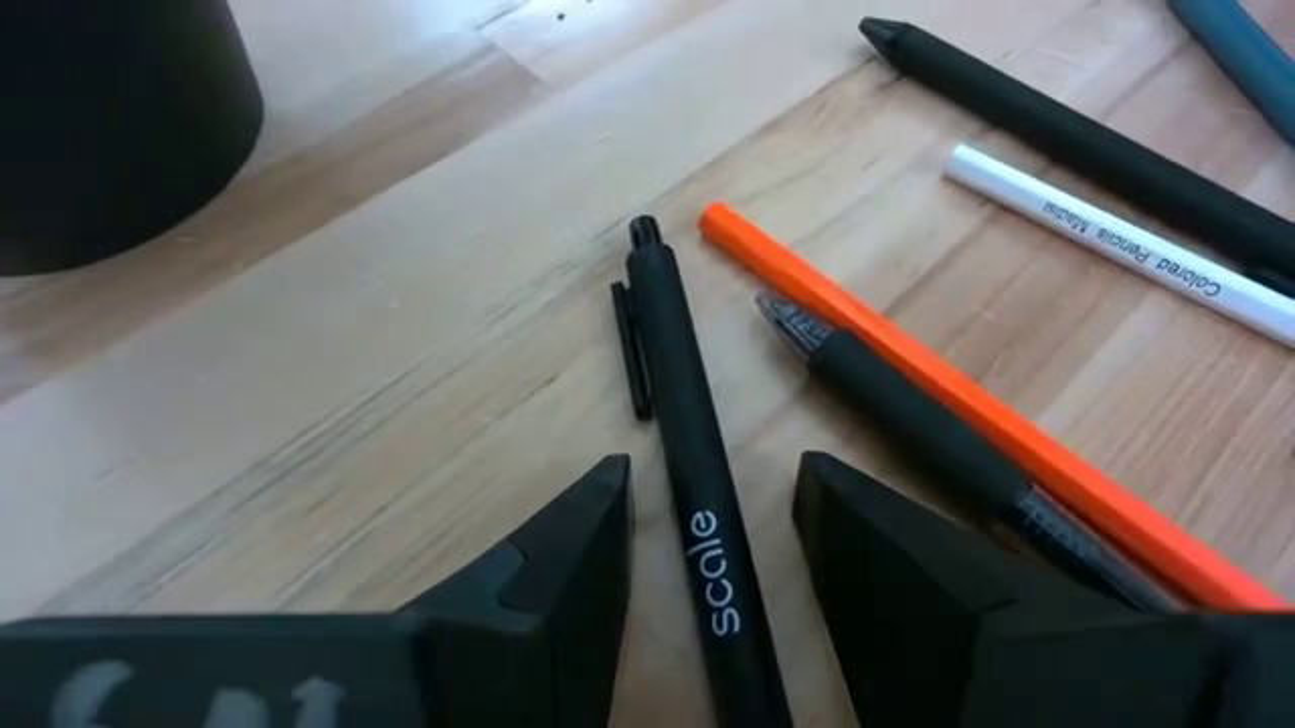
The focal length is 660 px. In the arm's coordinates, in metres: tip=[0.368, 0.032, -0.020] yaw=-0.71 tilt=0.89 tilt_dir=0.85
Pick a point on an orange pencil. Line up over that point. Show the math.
Orange pencil: at (891, 354)
Spot straight below the gripper: (714, 484)
Gap right in the image ≈ 0.031 m
Gap up in the image ≈ 0.021 m
Image right, in the arm's axes = (cos(yaw), sin(yaw)) = (cos(-0.71), sin(-0.71)) = (0.758, -0.652)
Image up, in the arm's axes = (-sin(yaw), cos(yaw)) = (0.652, 0.758)
Move = gap right × image right + gap up × image up = 0.031 × (0.758, -0.652) + 0.021 × (0.652, 0.758) = (0.037, -0.004) m
Target = tip + move = (0.368, 0.032) + (0.037, -0.004) = (0.405, 0.028) m
Distance to move = √(0.037² + (-0.004)²) = 0.037 m
Lined up before the move (within 0.02 m)? 0.037 ≥ 0.02, so no
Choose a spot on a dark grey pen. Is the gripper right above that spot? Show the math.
Dark grey pen: at (913, 415)
Spot straight below the gripper: (714, 484)
Gap right in the image ≈ 0.031 m
Gap up in the image ≈ 0.008 m
Image right, in the arm's axes = (cos(yaw), sin(yaw)) = (cos(-0.71), sin(-0.71)) = (0.758, -0.652)
Image up, in the arm's axes = (-sin(yaw), cos(yaw)) = (0.652, 0.758)
Move = gap right × image right + gap up × image up = 0.031 × (0.758, -0.652) + 0.008 × (0.652, 0.758) = (0.029, -0.014) m
Target = tip + move = (0.368, 0.032) + (0.029, -0.014) = (0.397, 0.018) m
Distance to move = √(0.029² + (-0.014)²) = 0.032 m
Lined up (within 0.02 m)? 0.032 ≥ 0.02, so no
